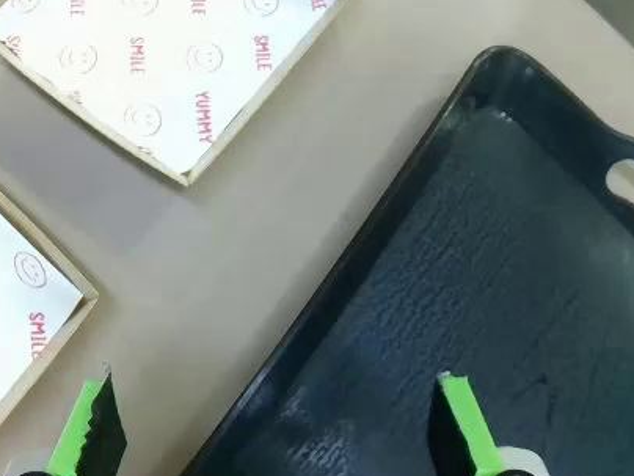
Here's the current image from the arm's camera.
> What is the depth value of the point at (x=509, y=390)? No need to be exact. Reply in plain English.
The range from the camera to the point at (x=509, y=390) is 27 cm.
> Estimate the distance from the camera to the point at (x=361, y=98). No need to be exact. Reply in plain English.
The camera depth at the point at (x=361, y=98) is 28 cm.
> Estimate the camera's range to the point at (x=601, y=217). No need to be exact. Reply in plain English.
The point at (x=601, y=217) lies at roughly 30 cm from the camera.
> In three-dimensional space, how far apart are the point at (x=495, y=66) and the point at (x=509, y=390)? No need to be exact. Reply in plain English.
The point at (x=509, y=390) lies at a distance from the point at (x=495, y=66) of about 16 cm.
> The point at (x=614, y=250) — depth? No need to be exact. Reply in plain English.
The distance from the camera to the point at (x=614, y=250) is 29 cm.
> Ranking the point at (x=584, y=84) and the point at (x=129, y=120) by distance from the camera, which comes out farther? Reply in plain English.
In terms of distance to the camera, between the point at (x=584, y=84) and the point at (x=129, y=120) the larger belongs to the point at (x=584, y=84).
> depth of the point at (x=495, y=66)
No need to be exact. Reply in plain English.
The point at (x=495, y=66) has a depth from the camera of 27 cm.
